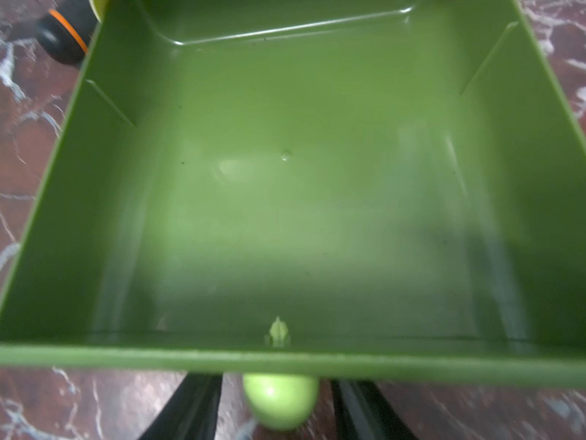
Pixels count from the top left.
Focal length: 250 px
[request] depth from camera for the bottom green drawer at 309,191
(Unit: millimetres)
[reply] That's 130 millimetres.
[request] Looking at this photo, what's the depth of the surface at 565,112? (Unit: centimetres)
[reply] The surface at 565,112 sits about 9.0 centimetres away.
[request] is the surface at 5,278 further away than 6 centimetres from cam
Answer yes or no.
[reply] Yes
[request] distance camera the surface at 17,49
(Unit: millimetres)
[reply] I'd estimate 218 millimetres.
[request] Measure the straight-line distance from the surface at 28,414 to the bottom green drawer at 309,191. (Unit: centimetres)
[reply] That's roughly 17.3 centimetres.
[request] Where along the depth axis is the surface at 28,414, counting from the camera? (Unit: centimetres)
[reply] That's 11.3 centimetres.
